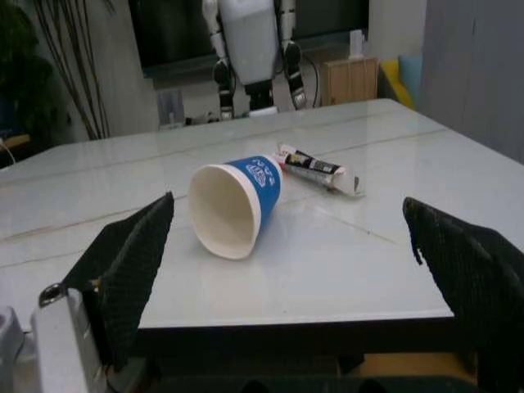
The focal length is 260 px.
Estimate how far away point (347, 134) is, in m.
0.622
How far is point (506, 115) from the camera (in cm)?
100.8
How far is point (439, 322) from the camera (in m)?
0.211
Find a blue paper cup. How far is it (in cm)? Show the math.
Position in the image: (233, 196)
Opposite edges: (190, 218), (275, 202)
Size in the image = √((275 − 190)² + (218 − 202)²) = 86 px
Physical size ≈ 10.4 cm
Distance from the camera = focal length × physical size / size in the image = 260 × 10.4 / 86 = 31.4 cm
